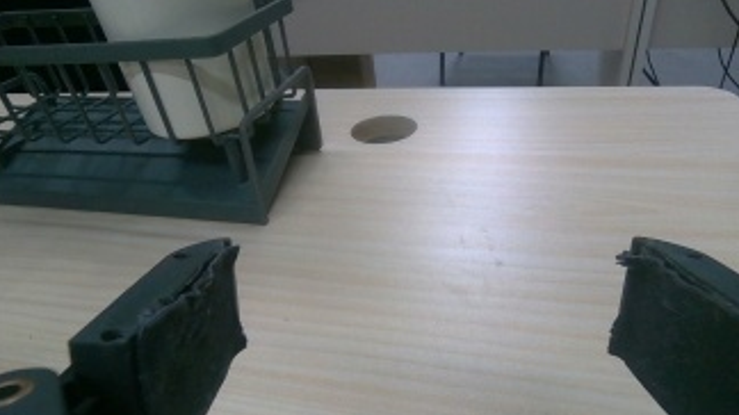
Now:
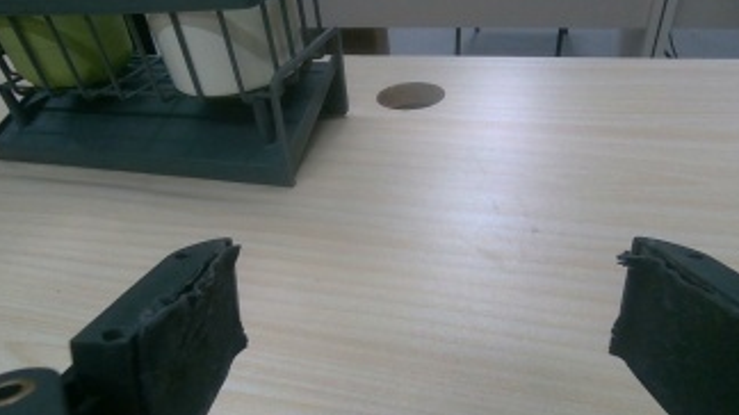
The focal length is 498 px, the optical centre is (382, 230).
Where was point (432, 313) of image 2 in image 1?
[397, 350]
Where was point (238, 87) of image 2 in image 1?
[208, 130]
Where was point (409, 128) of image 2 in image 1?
[381, 162]
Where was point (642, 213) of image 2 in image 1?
[605, 243]
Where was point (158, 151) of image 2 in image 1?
[134, 192]
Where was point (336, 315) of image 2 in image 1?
[303, 355]
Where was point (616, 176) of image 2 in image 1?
[580, 206]
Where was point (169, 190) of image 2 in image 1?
[145, 230]
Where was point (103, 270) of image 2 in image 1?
[76, 314]
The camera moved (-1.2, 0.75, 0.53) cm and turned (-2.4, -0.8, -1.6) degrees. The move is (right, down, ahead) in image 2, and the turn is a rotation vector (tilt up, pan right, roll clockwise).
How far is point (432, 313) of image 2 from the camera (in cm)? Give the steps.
Match in image 1: (397, 350)
Lens distortion: small
With the camera's turn undone = (397, 350) rotated by (2.4, 0.8, 1.6) degrees = (401, 329)
Parallax in x = 401 - 432 = -31 px
Pixels from centre = 401 - 382 = 19 px
Depth = (focal length × move right - pixels from centre × move ahead) / parallax = (498 × (-1.2) - 19 × 0.53) / (-31) = (-597.6 - 10.07) / (-31) = -607.67 / (-31) = 19.6 cm
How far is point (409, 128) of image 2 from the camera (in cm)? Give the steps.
Match in image 1: (381, 162)
Lens distortion: small
With the camera's turn undone = (381, 162) rotated by (2.4, 0.8, 1.6) degrees = (390, 141)
Parallax in x = 390 - 409 = -19 px
Pixels from centre = 390 - 382 = 8 px
Depth = (focal length × move right - pixels from centre × move ahead) / parallax = (498 × (-1.2) - 8 × 0.53) / (-19) = (-597.6 - 4.24) / (-19) = -601.84 / (-19) = 31.7 cm
